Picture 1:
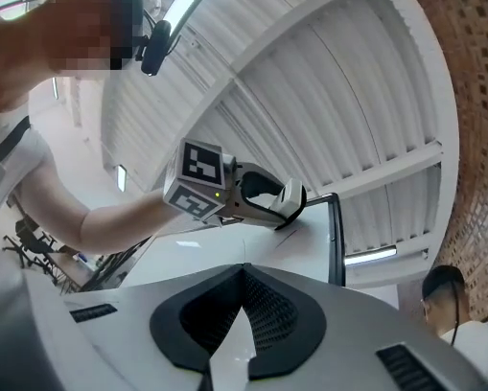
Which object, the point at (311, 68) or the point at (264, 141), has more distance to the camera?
The point at (264, 141).
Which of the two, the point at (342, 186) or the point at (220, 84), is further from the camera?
The point at (342, 186).
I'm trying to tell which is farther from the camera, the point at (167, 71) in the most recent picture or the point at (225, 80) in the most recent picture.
The point at (167, 71) in the most recent picture.
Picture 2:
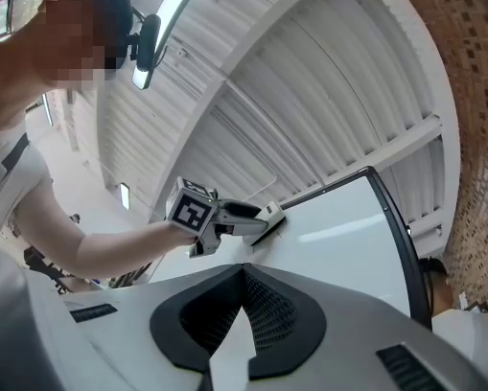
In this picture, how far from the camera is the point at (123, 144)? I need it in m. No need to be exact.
About 2.3m.
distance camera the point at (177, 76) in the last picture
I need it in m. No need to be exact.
About 1.3m.
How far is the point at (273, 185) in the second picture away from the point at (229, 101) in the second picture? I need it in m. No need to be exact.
About 1.2m.
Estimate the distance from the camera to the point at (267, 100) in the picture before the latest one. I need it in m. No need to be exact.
About 1.2m.
